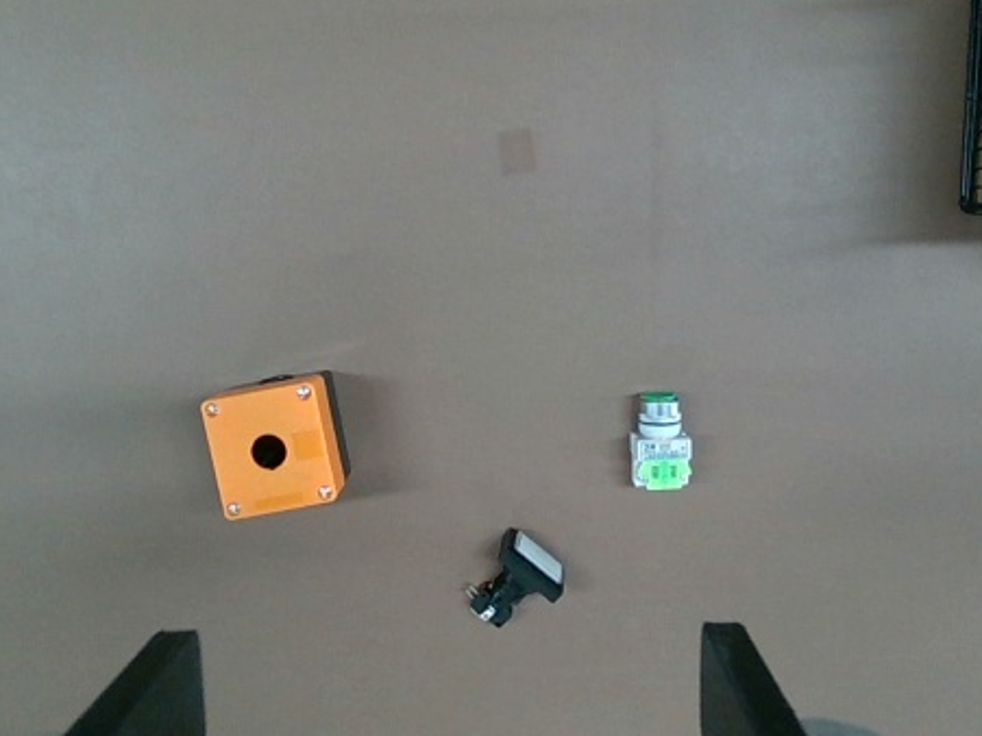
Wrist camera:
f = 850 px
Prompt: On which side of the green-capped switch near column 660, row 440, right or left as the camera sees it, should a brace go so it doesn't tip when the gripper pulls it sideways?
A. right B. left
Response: B

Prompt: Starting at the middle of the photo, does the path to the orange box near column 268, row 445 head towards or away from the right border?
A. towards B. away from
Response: B

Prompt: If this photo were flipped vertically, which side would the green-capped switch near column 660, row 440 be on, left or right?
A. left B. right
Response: B

